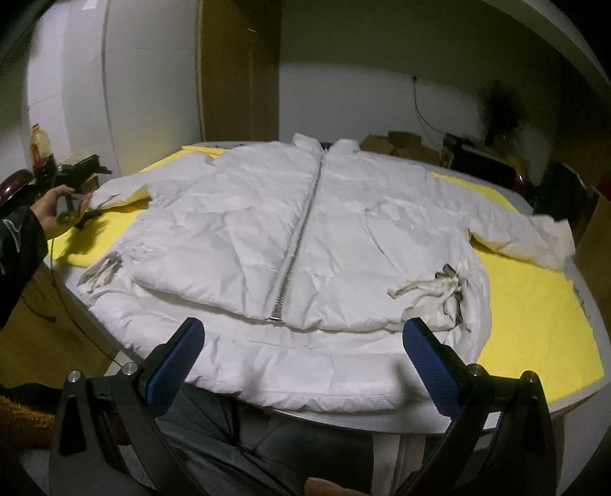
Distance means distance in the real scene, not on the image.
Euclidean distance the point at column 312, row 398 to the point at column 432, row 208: 342 millimetres
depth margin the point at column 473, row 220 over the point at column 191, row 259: 94 millimetres
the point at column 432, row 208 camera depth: 348 millimetres
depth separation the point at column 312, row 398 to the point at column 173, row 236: 126 millimetres
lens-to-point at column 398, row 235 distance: 279 millimetres
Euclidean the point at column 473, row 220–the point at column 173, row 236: 464 millimetres
